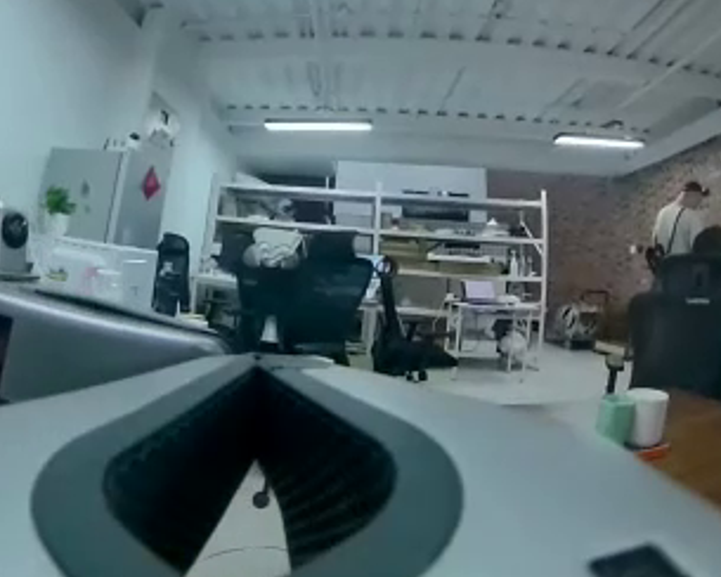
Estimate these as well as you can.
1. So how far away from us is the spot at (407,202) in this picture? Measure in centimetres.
441.5 centimetres
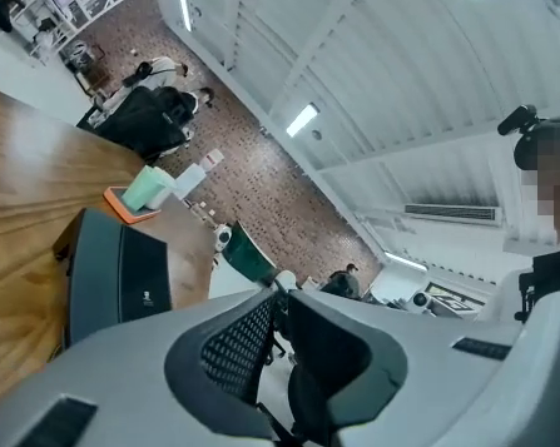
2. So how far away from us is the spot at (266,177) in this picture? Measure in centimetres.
386.4 centimetres
